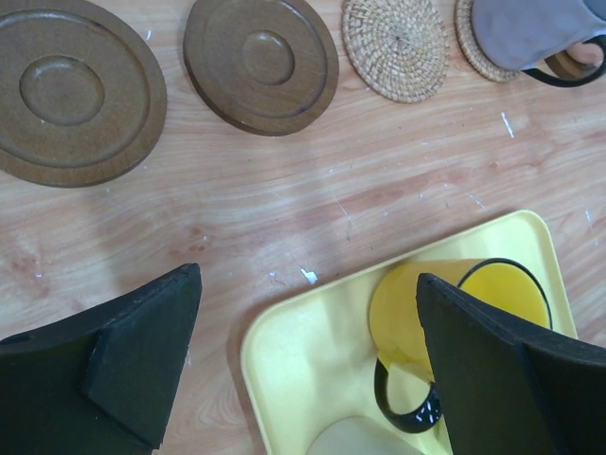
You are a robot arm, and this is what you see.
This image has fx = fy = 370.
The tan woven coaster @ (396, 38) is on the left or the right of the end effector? right
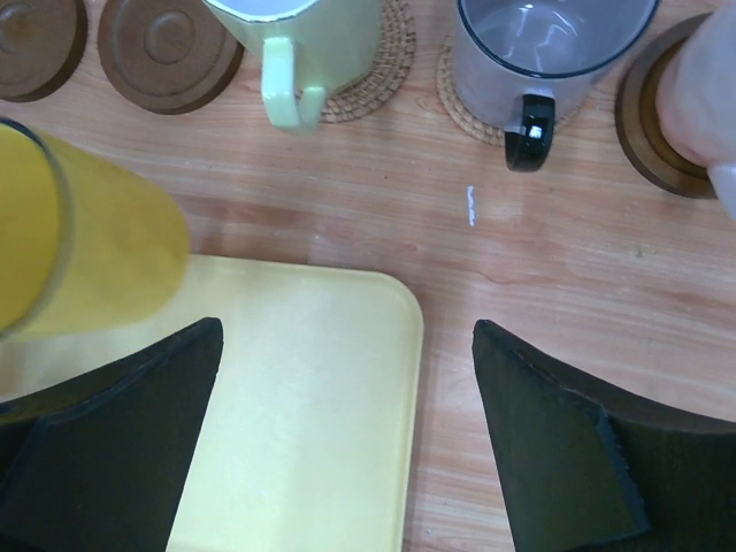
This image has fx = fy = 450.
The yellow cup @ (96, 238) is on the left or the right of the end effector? left
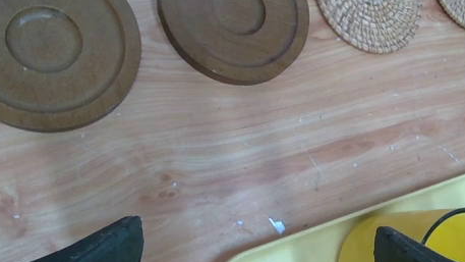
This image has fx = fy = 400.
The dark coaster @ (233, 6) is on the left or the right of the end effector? left
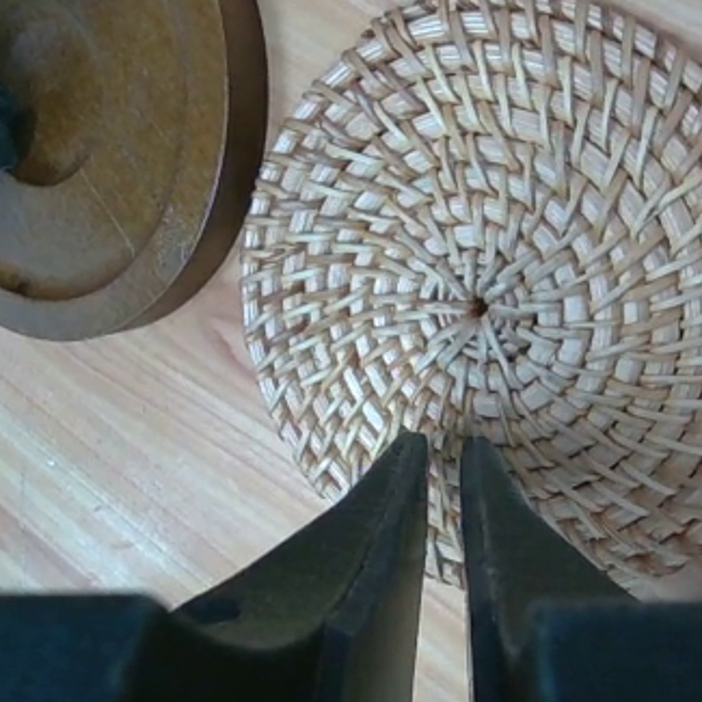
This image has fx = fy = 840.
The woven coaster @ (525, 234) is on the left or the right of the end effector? right
